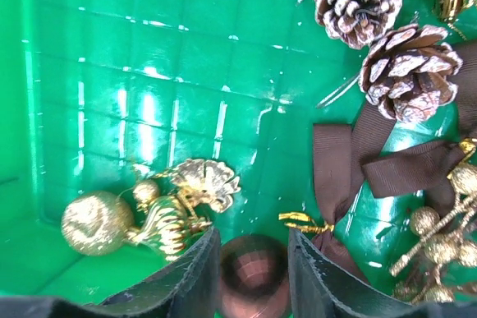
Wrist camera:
Imagine arms parked at each side of the frame. Which arm, right or left, would need to stretch more to reach the brown pine cone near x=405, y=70?
=> left
If the picture stays fixed, which way must the frame move to put the brown pine cone in the centre, left or right?
=> right
In top-left-origin pixel coordinates, would checking whether the y of the brown faceted ball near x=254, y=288 is below the y of the brown pine cone numerically return true?
=> no
With image rows numbered from the top starting at zero, is the row number of the brown faceted ball smaller than that of the brown pine cone?
=> no
